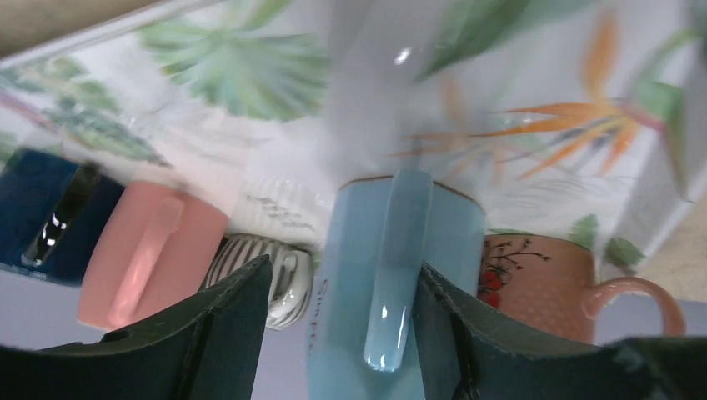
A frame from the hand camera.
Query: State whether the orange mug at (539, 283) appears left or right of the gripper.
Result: right
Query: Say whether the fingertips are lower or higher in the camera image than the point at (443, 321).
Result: higher
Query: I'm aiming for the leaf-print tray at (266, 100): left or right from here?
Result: left
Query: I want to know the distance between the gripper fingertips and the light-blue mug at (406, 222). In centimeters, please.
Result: 3.5 centimeters
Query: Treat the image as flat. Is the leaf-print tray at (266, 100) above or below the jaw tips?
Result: above
